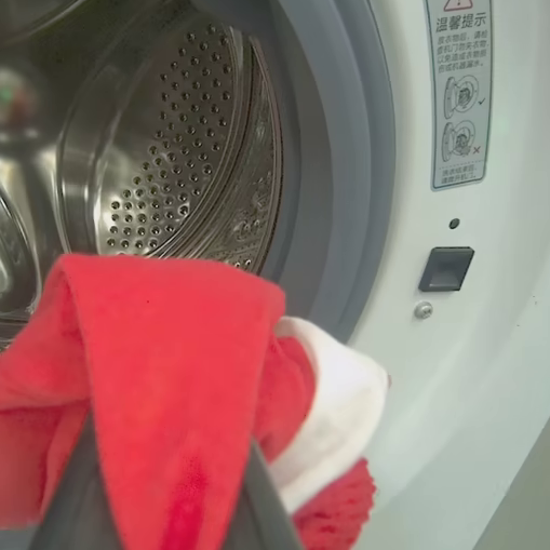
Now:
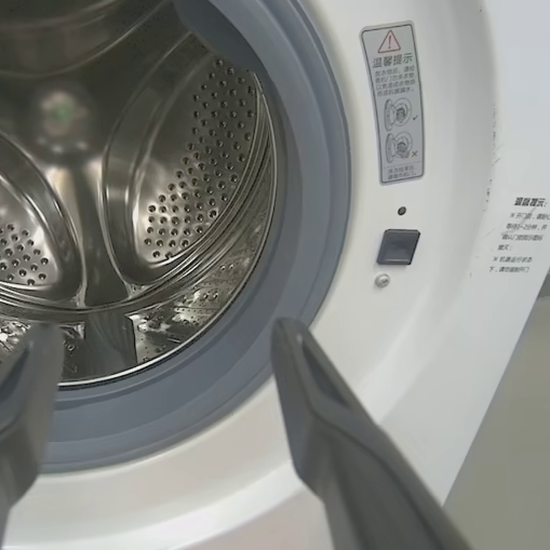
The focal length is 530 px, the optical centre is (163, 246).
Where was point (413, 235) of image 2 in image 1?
[465, 253]
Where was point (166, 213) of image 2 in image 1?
[132, 210]
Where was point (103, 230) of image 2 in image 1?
[59, 231]
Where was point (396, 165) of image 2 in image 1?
[452, 165]
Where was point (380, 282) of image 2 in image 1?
[421, 313]
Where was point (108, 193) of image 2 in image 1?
[64, 188]
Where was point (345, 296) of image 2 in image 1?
[376, 329]
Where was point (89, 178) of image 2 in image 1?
[41, 171]
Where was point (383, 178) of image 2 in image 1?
[435, 182]
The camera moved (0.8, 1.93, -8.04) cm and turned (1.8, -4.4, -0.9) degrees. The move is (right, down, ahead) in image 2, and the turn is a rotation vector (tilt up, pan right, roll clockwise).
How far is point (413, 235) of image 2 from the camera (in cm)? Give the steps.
Match in image 1: (465, 253)
Lens distortion: small
Without the rotation = (465, 253) rotated by (-1.8, 4.4, 0.9) degrees = (522, 276)
Disparity in x = 522 - 413 = 109 px
Pixels from centre = 522 - 163 = 359 px
Depth = (focal length × move right - pixels from centre × move ahead) / disparity = (530 × 0.8 - 359 × (-8.04)) / 109 = (424 - (-2886.36)) / 109 = 3310.36 / 109 = 30.4 cm
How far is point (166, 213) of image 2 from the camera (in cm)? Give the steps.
Match in image 1: (132, 210)
Lens distortion: small
Without the rotation = (132, 210) rotated by (-1.8, 4.4, 0.9) degrees = (173, 227)
Disparity in y = 227 - 213 = 14 px
Pixels from centre = 227 - 246 = -19 px
Depth = (focal length × move down - pixels from centre × move ahead) / disparity = (530 × 1.93 - (-19) × (-8.04)) / 14 = (1022.9 - 152.76) / 14 = 870.14 / 14 = 62.2 cm
